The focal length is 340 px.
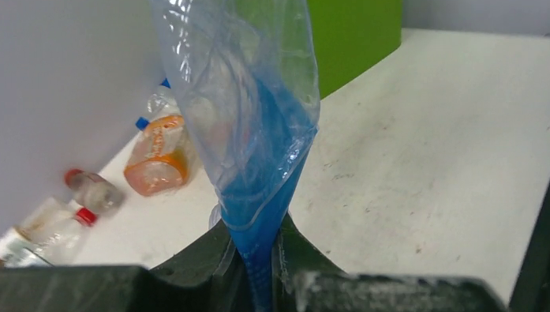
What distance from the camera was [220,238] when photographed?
9.7 centimetres

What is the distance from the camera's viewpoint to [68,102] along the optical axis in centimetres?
62.7

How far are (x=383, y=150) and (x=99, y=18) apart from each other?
0.556 m

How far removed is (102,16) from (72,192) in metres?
0.339

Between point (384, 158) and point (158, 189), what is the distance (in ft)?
1.249

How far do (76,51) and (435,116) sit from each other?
62.2 cm

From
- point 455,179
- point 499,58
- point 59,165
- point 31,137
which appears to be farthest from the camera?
point 59,165

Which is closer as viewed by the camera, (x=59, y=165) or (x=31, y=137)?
(x=31, y=137)

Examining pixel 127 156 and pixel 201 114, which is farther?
pixel 127 156

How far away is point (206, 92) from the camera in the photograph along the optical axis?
8.0cm

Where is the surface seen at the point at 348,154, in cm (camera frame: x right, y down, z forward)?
(11.3, -0.2, 52.8)

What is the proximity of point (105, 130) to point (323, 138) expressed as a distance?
44.5 centimetres

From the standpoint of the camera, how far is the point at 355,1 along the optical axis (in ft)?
1.753

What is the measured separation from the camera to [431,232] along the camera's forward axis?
0.411 metres

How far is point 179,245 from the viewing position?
0.516 meters

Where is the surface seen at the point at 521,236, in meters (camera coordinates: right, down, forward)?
(0.277, 0.091, 0.378)

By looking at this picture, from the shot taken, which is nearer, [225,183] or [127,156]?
[225,183]

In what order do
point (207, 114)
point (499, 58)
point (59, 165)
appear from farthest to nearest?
point (59, 165), point (499, 58), point (207, 114)

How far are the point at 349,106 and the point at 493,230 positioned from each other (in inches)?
11.56

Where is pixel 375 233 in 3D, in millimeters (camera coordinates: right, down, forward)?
(128, 99, 433)

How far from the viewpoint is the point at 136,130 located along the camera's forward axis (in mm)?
749

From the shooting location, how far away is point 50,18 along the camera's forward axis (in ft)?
1.873

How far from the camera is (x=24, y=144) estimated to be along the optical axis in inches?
23.21
